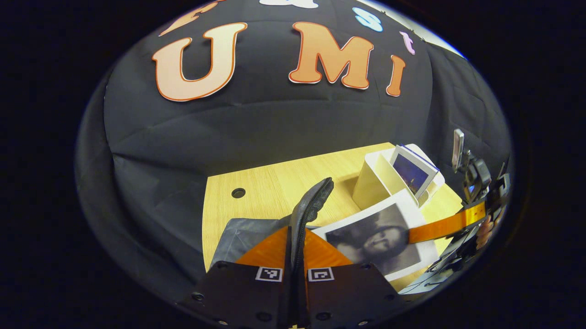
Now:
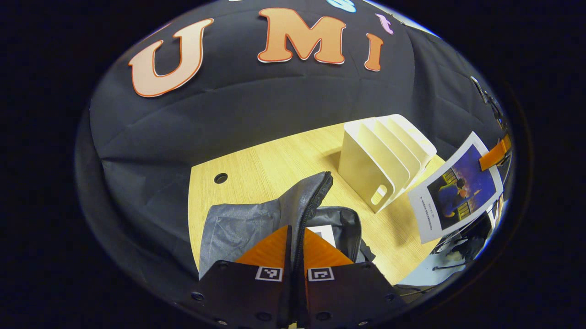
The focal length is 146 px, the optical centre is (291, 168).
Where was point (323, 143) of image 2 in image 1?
[340, 168]
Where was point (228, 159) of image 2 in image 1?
[246, 174]
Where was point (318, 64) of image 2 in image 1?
[344, 88]
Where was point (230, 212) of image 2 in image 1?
[250, 226]
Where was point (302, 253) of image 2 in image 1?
on the gripper
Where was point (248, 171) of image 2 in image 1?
[266, 189]
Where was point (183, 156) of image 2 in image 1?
[201, 165]
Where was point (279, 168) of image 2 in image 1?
[297, 189]
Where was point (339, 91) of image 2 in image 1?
[359, 117]
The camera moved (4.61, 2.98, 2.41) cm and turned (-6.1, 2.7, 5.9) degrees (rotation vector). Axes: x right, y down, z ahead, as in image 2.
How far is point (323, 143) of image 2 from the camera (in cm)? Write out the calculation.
Match in image 1: (340, 168)
Lens distortion: small
Without the rotation = (340, 168) rotated by (6.1, -2.7, -5.9) degrees = (332, 148)
Disparity in x = 332 − 323 = 9 px, too small to triangulate
Estimated depth ≈ 65.9 cm
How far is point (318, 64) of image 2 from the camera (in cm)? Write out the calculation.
Match in image 1: (344, 88)
Lens distortion: too large to triangulate
Estimated depth ≈ 44.0 cm
